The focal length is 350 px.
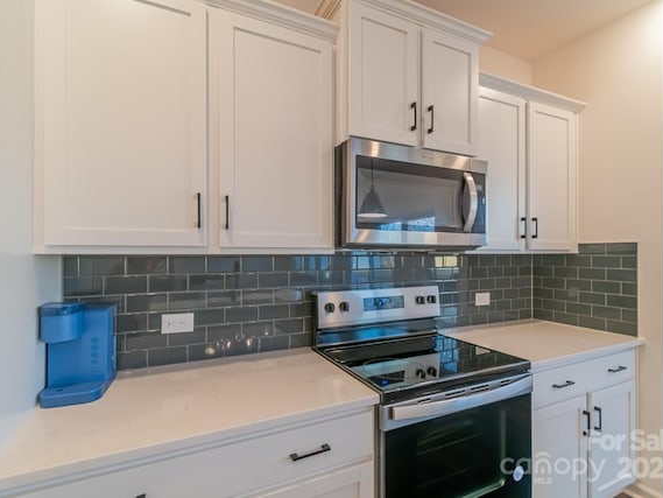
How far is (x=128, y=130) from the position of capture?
3.90 feet

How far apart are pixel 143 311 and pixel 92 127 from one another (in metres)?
0.74

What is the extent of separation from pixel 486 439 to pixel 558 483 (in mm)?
623

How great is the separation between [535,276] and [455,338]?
102 cm

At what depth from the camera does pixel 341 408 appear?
3.80ft

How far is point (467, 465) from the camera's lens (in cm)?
139

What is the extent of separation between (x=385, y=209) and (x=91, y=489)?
1307 millimetres

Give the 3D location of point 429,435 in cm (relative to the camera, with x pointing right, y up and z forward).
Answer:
(36, -69, 130)

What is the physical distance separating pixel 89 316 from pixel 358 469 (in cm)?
109

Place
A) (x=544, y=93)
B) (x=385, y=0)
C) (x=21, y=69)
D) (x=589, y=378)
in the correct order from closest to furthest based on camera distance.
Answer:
(x=21, y=69) → (x=385, y=0) → (x=589, y=378) → (x=544, y=93)

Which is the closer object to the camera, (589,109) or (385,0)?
(385,0)

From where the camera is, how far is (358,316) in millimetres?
1821

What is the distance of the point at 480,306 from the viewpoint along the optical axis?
2339 mm

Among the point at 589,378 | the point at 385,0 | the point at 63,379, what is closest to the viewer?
the point at 63,379

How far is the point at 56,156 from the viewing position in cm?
111

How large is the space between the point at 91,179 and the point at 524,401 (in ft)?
6.24

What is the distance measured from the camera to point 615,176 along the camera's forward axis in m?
2.09

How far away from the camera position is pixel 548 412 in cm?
164

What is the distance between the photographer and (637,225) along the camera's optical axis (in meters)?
1.99

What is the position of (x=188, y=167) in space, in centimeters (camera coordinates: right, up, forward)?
(-52, 30, 127)

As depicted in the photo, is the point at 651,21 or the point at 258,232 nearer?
the point at 258,232

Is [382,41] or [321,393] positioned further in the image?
[382,41]

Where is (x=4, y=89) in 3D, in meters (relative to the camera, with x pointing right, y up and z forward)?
(-0.86, 0.42, 0.92)
